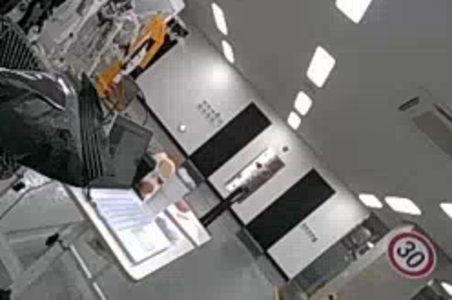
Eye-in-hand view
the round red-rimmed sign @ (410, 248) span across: 44.9 centimeters.
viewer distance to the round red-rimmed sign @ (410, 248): 404.8 centimeters.
